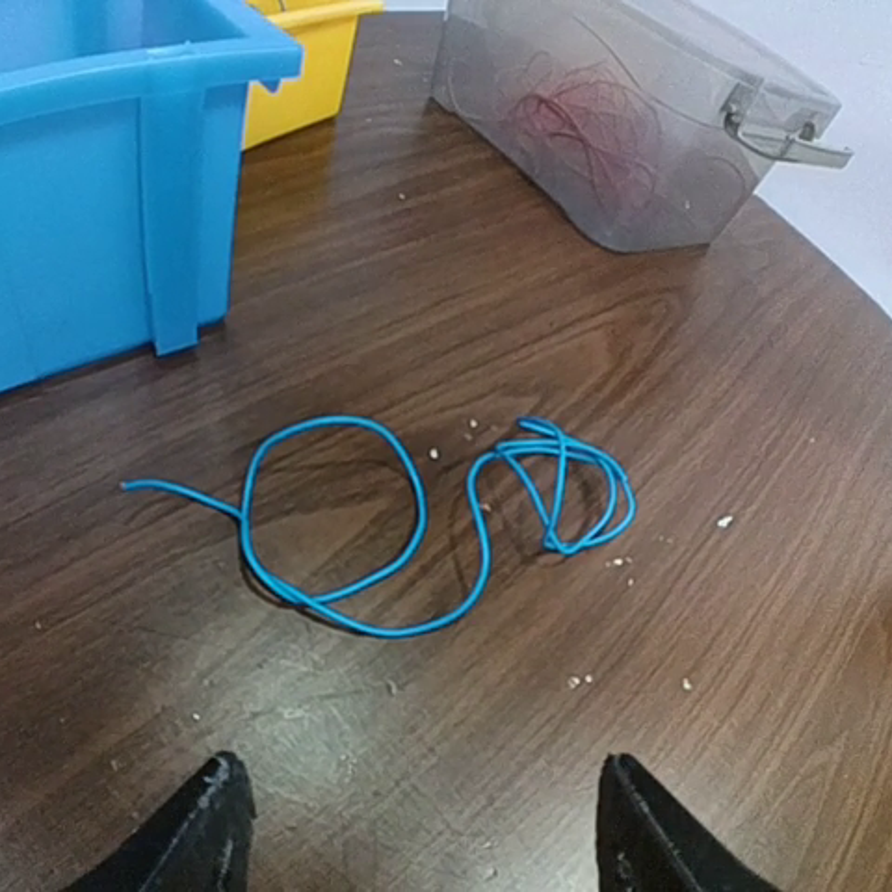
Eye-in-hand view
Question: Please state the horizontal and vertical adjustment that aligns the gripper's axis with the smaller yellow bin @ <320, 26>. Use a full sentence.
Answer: In the wrist camera view, aligning the jaws with the smaller yellow bin @ <320, 26> takes a move of 5 cm to the left and 18 cm up.

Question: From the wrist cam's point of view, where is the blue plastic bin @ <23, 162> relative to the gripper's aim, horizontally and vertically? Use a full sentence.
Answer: In the wrist camera view, aligning the jaws with the blue plastic bin @ <23, 162> takes a move of 10 cm to the left and 11 cm up.

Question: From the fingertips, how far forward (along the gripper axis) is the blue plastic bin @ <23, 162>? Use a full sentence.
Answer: The forward distance from the fingertips along the gripper's axis to the blue plastic bin @ <23, 162> is 8 cm.

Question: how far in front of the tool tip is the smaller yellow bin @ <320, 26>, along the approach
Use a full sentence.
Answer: The remaining forward travel before the fingers are even with the smaller yellow bin @ <320, 26> is 28 cm.

